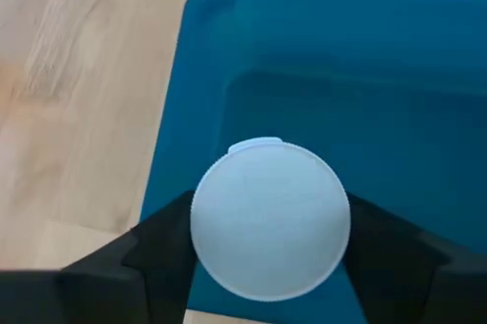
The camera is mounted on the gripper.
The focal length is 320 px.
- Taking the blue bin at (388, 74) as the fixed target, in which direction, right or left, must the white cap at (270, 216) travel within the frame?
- right
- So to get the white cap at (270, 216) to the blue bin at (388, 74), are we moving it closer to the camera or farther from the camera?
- farther
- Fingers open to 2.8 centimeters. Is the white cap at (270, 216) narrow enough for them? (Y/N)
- N
